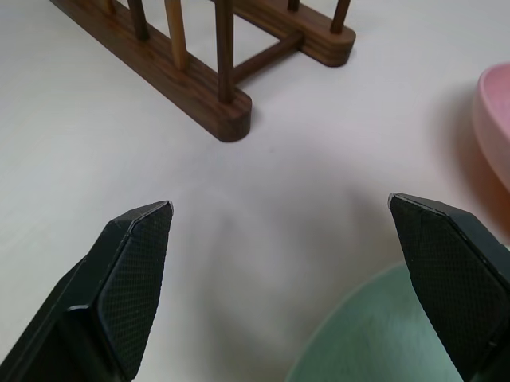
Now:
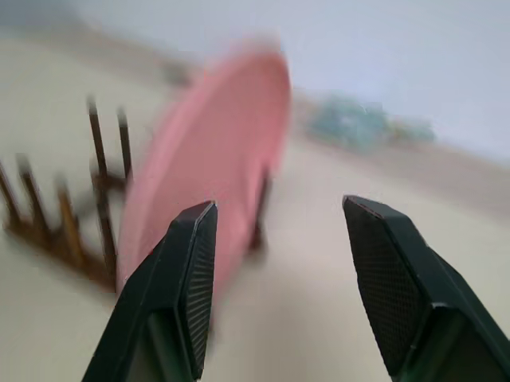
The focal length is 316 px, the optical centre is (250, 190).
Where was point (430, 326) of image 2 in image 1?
on the gripper
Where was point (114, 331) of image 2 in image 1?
on the gripper
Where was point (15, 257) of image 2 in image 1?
[47, 36]
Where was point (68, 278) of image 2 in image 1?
[108, 57]
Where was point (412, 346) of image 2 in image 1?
on the gripper
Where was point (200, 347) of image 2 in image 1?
on the gripper
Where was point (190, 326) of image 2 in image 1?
on the gripper
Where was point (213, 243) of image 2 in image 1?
on the gripper
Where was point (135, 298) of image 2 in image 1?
on the gripper
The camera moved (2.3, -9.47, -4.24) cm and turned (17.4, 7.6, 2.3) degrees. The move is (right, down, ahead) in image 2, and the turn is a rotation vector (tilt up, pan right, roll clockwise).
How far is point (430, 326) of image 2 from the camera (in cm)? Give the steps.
In image 1: it moves with the camera, so can't triangulate
Estimated depth: about 6.0 cm
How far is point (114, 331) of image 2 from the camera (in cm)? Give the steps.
In image 1: it moves with the camera, so can't triangulate
Estimated depth: about 5.7 cm
